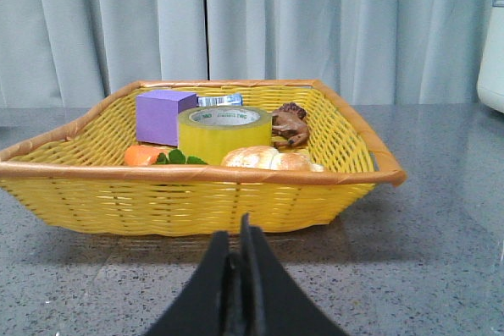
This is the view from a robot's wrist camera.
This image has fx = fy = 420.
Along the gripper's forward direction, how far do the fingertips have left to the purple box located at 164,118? ~39.9 cm
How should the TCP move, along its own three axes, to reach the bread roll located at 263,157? right by 2.1 cm / down by 5.2 cm / forward by 20.7 cm
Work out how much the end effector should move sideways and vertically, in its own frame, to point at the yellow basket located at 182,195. left by 3.6 cm / down by 5.6 cm
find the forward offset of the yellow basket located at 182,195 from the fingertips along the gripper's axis ~15.0 cm
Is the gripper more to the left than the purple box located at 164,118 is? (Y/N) N
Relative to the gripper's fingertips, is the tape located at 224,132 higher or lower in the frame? higher
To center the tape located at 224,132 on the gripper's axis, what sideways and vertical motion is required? left by 1.2 cm / down by 6.5 cm
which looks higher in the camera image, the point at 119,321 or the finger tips the finger tips
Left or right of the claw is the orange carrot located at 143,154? left
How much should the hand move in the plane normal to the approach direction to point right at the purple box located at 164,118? left by 8.7 cm / down by 7.6 cm
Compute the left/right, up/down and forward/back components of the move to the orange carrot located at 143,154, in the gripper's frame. left by 8.4 cm / down by 6.9 cm / forward by 25.6 cm
